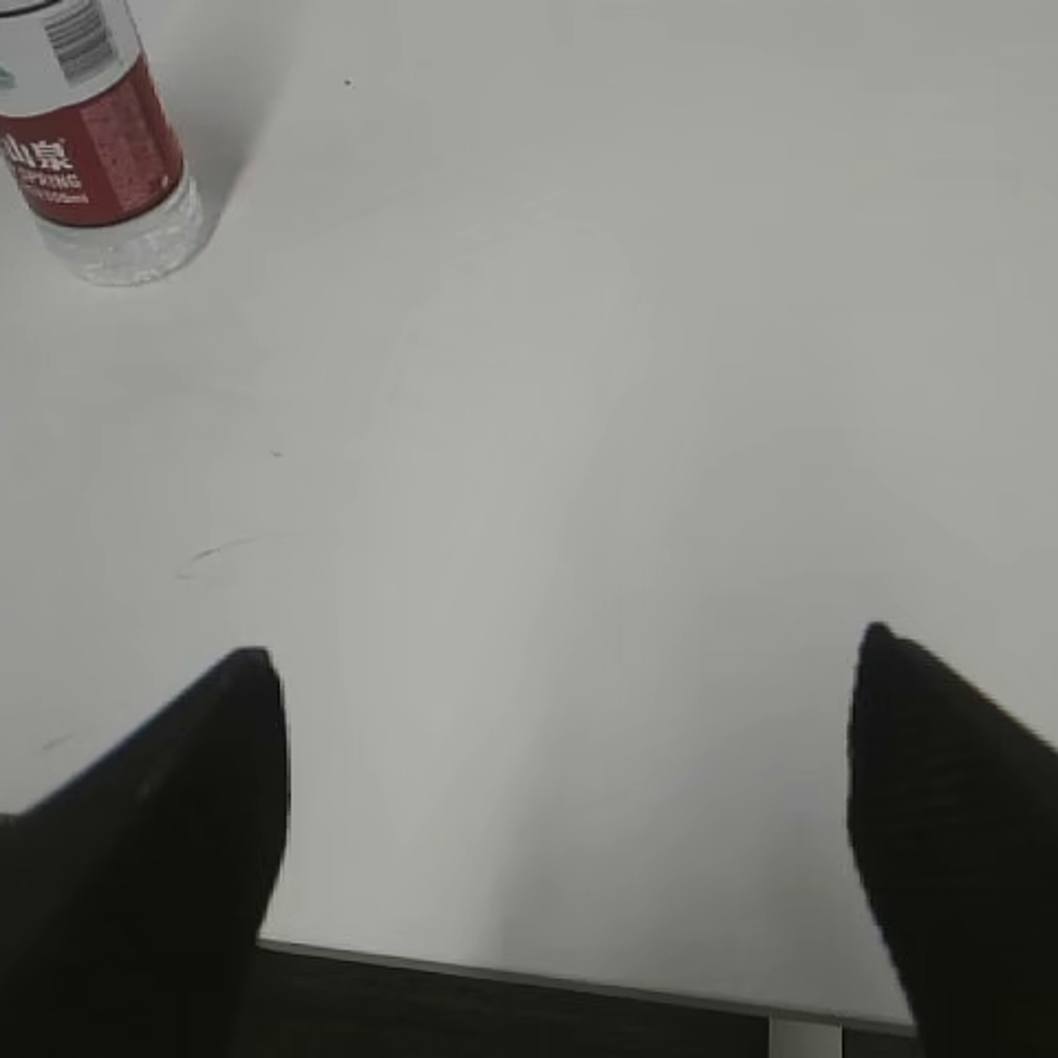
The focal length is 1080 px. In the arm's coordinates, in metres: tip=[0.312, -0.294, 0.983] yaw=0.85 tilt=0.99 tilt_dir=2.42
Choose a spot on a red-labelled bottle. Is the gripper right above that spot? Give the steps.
Red-labelled bottle: pixel (78, 133)
Where the gripper would land: (550, 999)
Offset right in the picture ≈ -0.164 m
Offset up in the picture ≈ 0.267 m
Picture right, in the arm's axes = (cos(yaw), sin(yaw)) = (cos(0.85), sin(0.85)) = (0.660, 0.751)
Picture up, in the arm's axes = (-sin(yaw), cos(yaw)) = (-0.751, 0.660)
Move = offset right · picture right + offset up · picture up = -0.164 · (0.660, 0.751) + 0.267 · (-0.751, 0.660) = (-0.309, 0.053) m
Goal = tip + move = (0.312, -0.294) + (-0.309, 0.053) = (0.003, -0.241) m
Length of the move = √((-0.309)² + 0.053²) = 0.314 m
Lined up (within 0.02 m)? 0.314 ≥ 0.02, so no
